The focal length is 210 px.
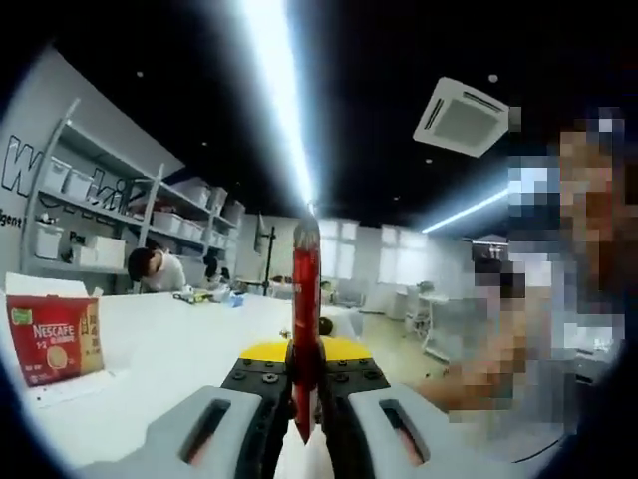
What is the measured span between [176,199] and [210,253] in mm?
1438

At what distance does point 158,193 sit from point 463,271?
7078mm

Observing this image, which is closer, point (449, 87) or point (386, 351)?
point (449, 87)

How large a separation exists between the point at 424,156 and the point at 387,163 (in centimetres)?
54.6

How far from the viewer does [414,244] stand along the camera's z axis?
16.652 ft

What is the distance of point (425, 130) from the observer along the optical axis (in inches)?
64.08

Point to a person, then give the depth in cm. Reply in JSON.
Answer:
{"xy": [155, 269], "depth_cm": 130.8}

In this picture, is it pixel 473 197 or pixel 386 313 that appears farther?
pixel 386 313

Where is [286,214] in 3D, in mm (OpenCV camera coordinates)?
(-634, -676, 5261)

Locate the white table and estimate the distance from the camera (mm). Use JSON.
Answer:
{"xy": [169, 349], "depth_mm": 442}

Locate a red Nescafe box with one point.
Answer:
(54, 339)

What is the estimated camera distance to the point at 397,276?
4.921 m

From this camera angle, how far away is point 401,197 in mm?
3608

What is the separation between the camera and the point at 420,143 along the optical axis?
2.054m

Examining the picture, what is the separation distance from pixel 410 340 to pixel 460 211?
276.7 cm

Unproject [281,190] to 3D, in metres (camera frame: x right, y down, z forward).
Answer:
(-0.610, -1.026, 4.149)

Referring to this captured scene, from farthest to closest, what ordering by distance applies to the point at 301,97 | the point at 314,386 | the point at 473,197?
the point at 473,197 > the point at 301,97 > the point at 314,386

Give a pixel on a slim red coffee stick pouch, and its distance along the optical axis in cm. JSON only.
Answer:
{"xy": [306, 299], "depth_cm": 9.0}

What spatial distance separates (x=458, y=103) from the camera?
111.6 cm

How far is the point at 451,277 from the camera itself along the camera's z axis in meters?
4.800

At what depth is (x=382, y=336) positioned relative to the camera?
10.505 ft
